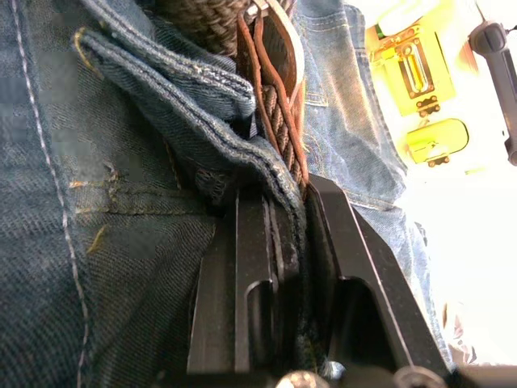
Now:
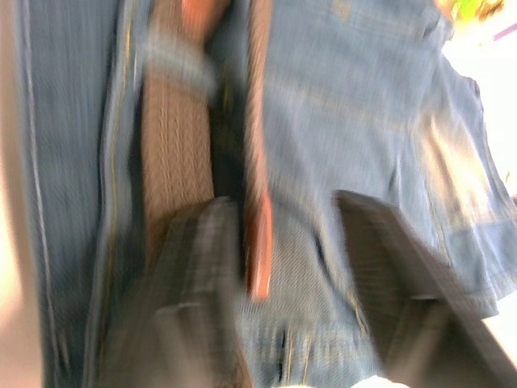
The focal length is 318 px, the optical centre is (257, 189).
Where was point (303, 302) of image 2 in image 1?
out of view
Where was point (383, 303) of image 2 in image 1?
on the gripper
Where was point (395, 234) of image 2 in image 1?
on the gripper
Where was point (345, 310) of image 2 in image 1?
out of view
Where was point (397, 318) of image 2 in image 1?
on the gripper
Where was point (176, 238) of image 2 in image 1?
on the gripper
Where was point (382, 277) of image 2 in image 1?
on the gripper
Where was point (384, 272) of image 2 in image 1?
on the gripper
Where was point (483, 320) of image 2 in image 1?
on the gripper
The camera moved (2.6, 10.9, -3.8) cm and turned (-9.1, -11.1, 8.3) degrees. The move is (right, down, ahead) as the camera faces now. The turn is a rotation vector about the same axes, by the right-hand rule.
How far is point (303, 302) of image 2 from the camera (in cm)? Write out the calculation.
In image 1: out of view, so can't triangulate
Depth ≈ 12.1 cm
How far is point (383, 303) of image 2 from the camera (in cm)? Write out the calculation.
In image 1: it moves with the camera, so can't triangulate
Depth ≈ 6.8 cm
